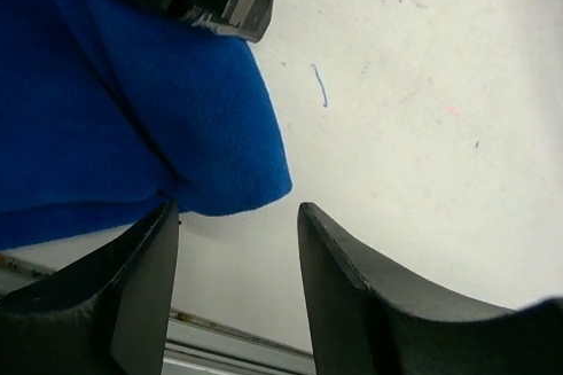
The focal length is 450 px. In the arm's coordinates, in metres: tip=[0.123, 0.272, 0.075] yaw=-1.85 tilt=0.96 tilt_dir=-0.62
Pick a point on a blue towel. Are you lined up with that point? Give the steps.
Blue towel: pixel (40, 111)
Where the gripper would land, going straight down: (203, 205)
Error right in the image ≈ -0.059 m
Error up in the image ≈ 0.036 m
Image right, in the arm's axes = (cos(yaw), sin(yaw)) = (cos(-1.85), sin(-1.85)) = (-0.276, -0.961)
Image up, in the arm's axes = (-sin(yaw), cos(yaw)) = (0.961, -0.276)
Move = error right · image right + error up · image up = -0.059 · (-0.276, -0.961) + 0.036 · (0.961, -0.276) = (0.051, 0.047) m
New position = tip + move = (0.123, 0.272) + (0.051, 0.047) = (0.174, 0.319) m
Length of the move = √(0.051² + 0.047²) = 0.069 m
Lined up (within 0.02 m)? 0.069 ≥ 0.02, so no
